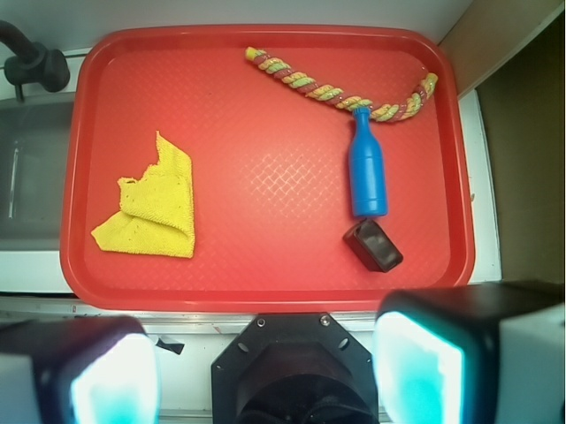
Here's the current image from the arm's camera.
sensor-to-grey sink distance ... 29.3 centimetres
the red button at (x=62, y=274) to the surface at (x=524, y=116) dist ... Red button not found
